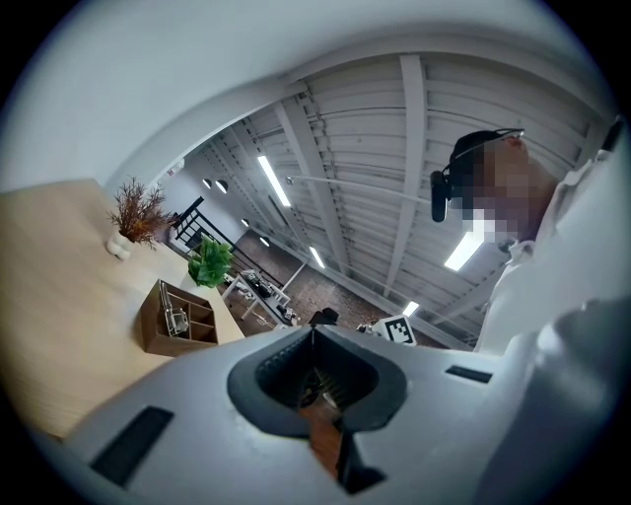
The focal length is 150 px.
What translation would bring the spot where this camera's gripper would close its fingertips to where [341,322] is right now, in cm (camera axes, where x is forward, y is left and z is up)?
(410.9, -79.1, -207.9)

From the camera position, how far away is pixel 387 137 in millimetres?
1362

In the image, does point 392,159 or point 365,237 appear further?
point 365,237

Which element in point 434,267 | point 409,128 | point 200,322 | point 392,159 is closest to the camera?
point 200,322

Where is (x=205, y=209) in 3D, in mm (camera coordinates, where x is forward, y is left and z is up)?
(4207, 3642, 1401)

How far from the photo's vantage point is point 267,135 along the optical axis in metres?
2.48

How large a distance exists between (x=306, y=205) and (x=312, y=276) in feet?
8.01

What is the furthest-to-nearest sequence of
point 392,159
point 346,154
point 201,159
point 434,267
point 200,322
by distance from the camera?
point 201,159, point 434,267, point 346,154, point 392,159, point 200,322

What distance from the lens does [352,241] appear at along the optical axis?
3740 millimetres

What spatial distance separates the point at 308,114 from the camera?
5.487 feet

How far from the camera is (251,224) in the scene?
16.551ft

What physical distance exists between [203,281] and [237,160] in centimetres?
487.8

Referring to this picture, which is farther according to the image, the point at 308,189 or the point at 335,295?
the point at 335,295

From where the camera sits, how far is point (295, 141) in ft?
5.98

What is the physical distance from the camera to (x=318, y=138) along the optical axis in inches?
76.61

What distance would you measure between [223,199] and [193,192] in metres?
1.08

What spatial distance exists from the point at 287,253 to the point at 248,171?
9.694 feet

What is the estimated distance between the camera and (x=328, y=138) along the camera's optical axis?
184.8 cm

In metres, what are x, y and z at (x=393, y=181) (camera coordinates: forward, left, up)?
(1.785, -1.072, 0.951)

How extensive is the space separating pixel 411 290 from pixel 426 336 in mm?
1681

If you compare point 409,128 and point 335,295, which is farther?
point 335,295

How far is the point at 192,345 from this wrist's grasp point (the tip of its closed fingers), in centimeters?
41.9

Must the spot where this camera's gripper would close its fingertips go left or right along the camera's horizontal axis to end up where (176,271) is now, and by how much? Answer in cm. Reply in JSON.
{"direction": "left", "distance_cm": 71.3}

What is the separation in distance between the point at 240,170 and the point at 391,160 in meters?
4.51

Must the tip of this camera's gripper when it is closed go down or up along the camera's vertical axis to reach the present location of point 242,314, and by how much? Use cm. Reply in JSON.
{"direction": "down", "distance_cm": 121.2}

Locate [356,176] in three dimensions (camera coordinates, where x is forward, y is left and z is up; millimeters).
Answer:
(2126, -641, 1178)

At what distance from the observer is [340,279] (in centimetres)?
483.0
